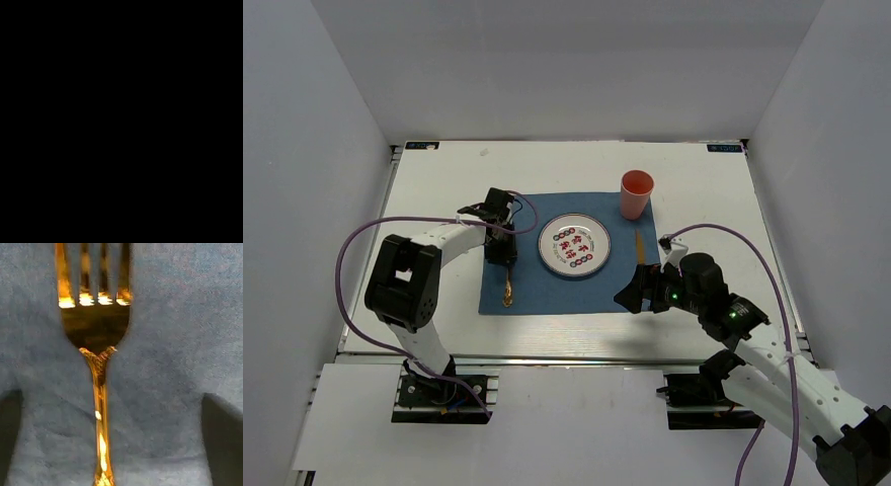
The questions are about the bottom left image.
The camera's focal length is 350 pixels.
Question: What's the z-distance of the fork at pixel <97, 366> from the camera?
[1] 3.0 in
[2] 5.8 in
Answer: [2] 5.8 in

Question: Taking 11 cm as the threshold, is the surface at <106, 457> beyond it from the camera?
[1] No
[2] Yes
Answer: [2] Yes

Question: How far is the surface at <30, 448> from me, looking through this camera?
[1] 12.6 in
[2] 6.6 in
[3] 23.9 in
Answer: [2] 6.6 in

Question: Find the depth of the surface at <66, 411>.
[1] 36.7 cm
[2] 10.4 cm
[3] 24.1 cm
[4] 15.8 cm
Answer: [4] 15.8 cm

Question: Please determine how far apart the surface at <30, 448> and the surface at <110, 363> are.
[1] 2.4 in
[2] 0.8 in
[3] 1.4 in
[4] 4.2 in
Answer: [1] 2.4 in

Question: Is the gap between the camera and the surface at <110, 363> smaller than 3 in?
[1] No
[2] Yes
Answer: [1] No

